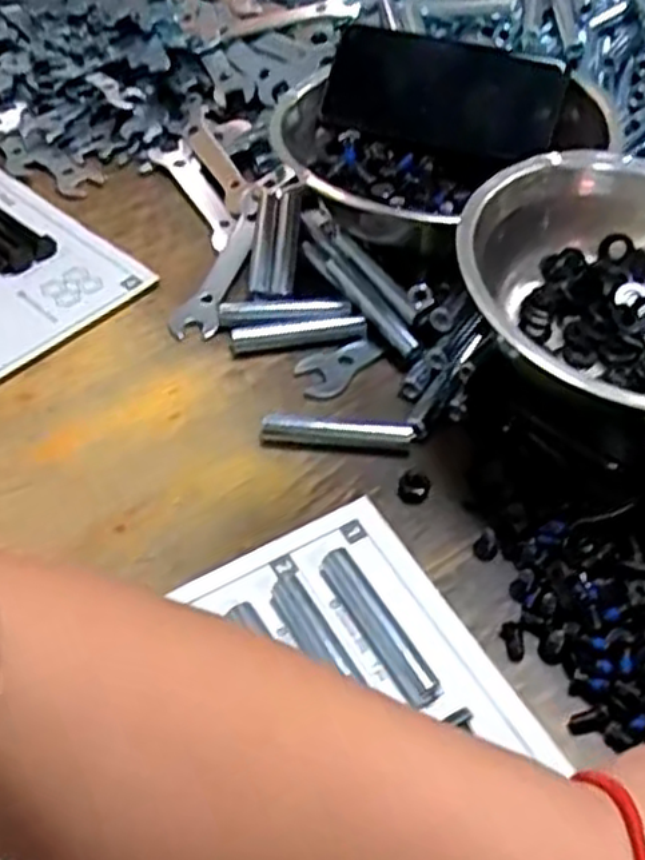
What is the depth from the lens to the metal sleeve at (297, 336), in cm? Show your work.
Edges: (229, 343), (367, 325)
Actual size across the view ≈ 9.0 cm
Size in pixels = √((367 - 229)² + (343 - 325)²) = 139 px
Focal length ≈ 910 px
Depth = focal length · actual size / size in pixels = 910 · 9.0 / 139 = 58.9 cm
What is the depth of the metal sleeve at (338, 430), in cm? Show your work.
Edges: (260, 426), (416, 435)
Actual size across the view ≈ 9.2 cm
Size in pixels = √((416 - 260)² + (435 - 426)²) = 156 px
Depth = focal length · actual size / size in pixels = 910 · 9.2 / 156 = 53.7 cm
